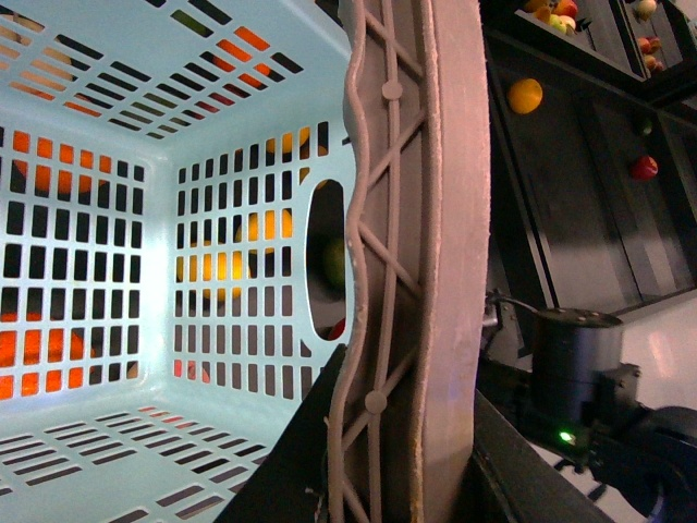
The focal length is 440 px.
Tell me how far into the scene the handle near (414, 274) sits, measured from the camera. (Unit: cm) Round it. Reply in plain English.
Estimated at 7 cm.
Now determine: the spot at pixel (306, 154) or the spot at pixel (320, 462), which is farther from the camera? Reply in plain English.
The spot at pixel (306, 154), it's more distant.
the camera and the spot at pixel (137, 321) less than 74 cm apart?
yep
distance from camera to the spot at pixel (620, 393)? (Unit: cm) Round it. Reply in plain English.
31 cm or so.
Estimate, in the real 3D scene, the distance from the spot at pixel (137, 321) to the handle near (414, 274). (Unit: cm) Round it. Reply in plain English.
Somewhere around 31 cm.
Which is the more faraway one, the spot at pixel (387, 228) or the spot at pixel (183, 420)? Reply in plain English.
The spot at pixel (183, 420) is the farther one.
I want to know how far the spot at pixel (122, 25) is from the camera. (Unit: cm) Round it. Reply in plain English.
Depth: 22 cm.
